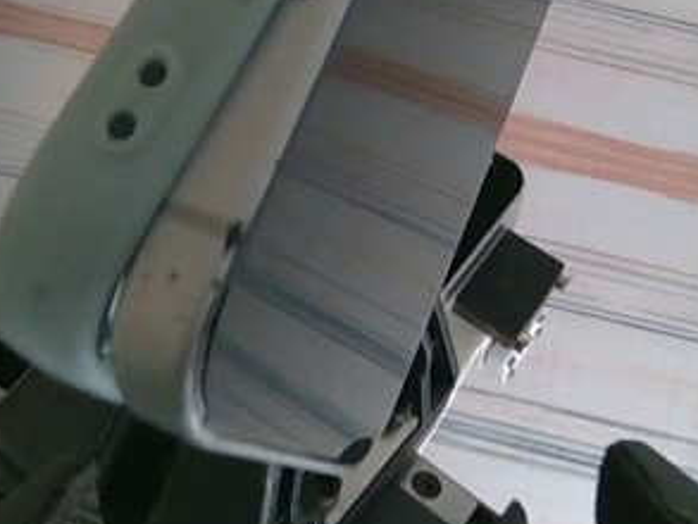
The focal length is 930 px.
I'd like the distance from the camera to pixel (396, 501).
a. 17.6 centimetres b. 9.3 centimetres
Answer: a. 17.6 centimetres
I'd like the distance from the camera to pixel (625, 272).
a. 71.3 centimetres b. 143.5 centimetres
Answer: a. 71.3 centimetres
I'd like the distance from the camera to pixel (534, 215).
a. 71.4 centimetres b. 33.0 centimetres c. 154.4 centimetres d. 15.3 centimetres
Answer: a. 71.4 centimetres
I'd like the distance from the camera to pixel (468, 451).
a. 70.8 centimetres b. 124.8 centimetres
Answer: a. 70.8 centimetres
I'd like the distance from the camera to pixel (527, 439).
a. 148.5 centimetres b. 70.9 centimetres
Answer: b. 70.9 centimetres
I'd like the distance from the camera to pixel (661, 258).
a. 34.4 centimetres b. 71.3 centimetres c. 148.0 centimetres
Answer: b. 71.3 centimetres
